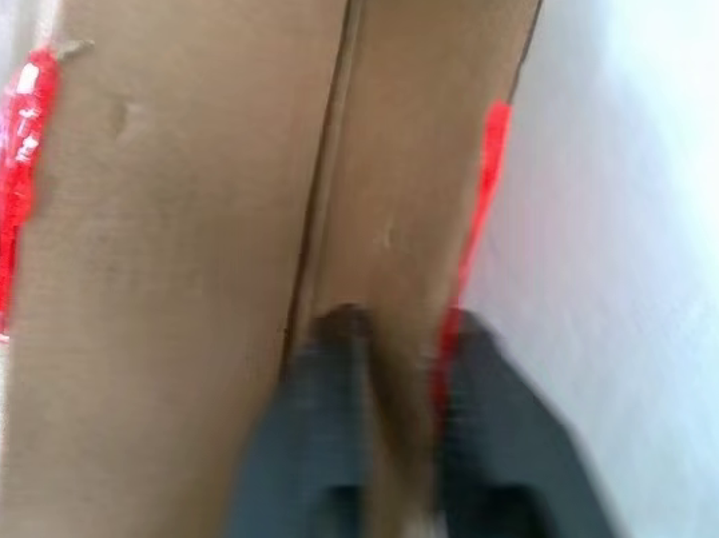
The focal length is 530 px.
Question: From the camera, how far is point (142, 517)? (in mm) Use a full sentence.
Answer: From where the picture was taken, point (142, 517) is about 95 mm away.

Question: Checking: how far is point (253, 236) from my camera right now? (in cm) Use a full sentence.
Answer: Seen from the camera, point (253, 236) lies at a depth of 10.9 cm.

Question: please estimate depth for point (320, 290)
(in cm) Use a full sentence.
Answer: Point (320, 290) lies at roughly 11.4 cm from the camera.

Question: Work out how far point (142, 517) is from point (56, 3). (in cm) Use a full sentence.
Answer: Point (142, 517) and point (56, 3) are 8.6 cm apart.

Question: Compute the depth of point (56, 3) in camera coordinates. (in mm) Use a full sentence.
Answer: From the lens, point (56, 3) is about 74 mm away.

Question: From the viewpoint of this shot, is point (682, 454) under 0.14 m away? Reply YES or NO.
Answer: YES.

